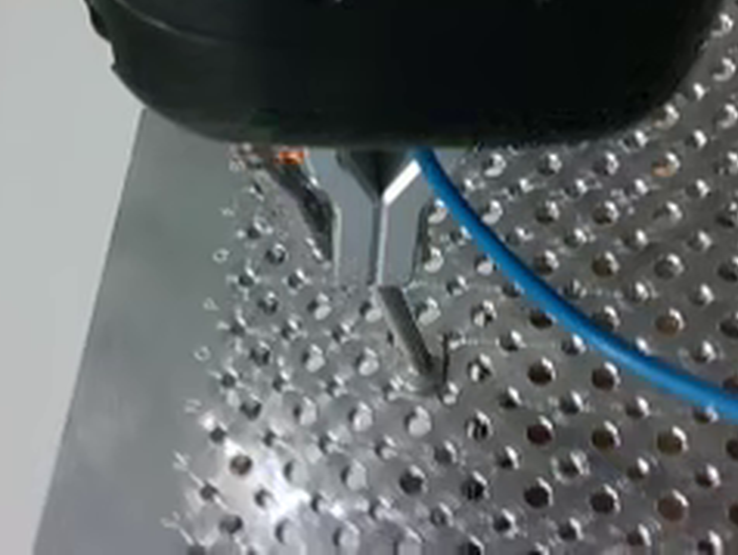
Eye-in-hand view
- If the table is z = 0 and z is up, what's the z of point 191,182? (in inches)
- 0.0 inches
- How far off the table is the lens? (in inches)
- 12.6 inches
